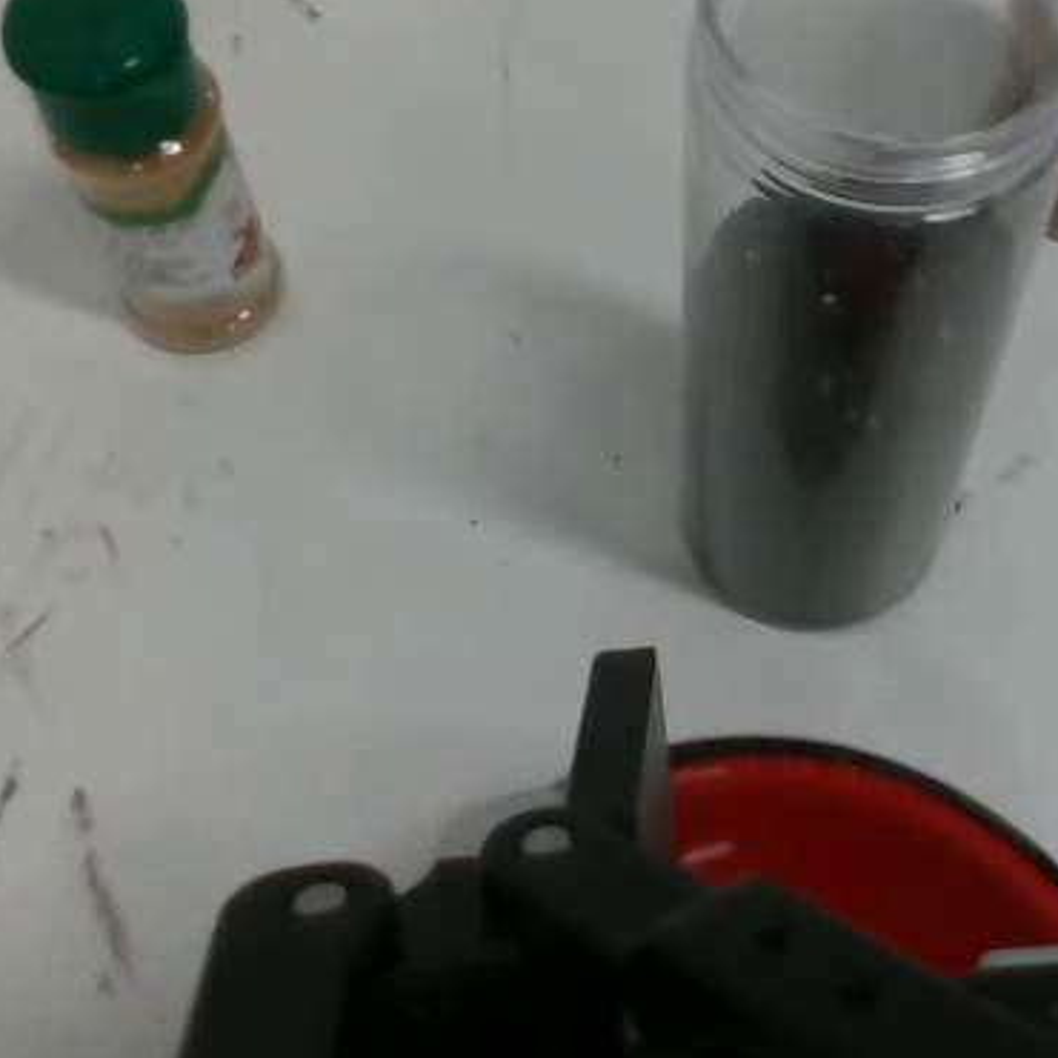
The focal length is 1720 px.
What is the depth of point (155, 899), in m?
0.368
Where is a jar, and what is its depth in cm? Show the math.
Pixel: (896, 1)
Endpoints: (687, 213), (1027, 260)
Apparent size = √((1027 - 687)² + (260 - 213)²) = 343 px
Actual size ≈ 5.8 cm
Distance = focal length × actual size / apparent size = 1720 × 5.8 / 343 = 29.1 cm
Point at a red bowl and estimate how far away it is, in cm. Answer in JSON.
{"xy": [853, 830], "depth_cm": 32.8}
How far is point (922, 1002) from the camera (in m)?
0.105
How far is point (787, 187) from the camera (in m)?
0.266
